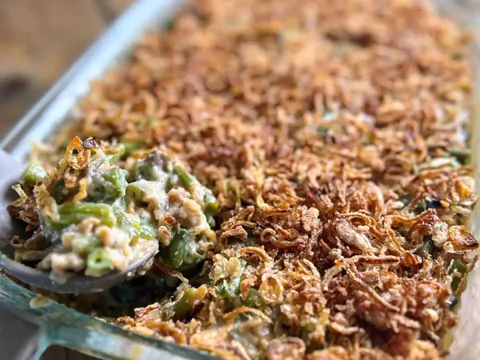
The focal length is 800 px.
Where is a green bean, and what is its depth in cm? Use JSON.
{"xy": [82, 214], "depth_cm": 31.4}
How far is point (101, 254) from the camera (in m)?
0.307
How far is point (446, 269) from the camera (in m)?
0.338
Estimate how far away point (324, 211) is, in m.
0.359
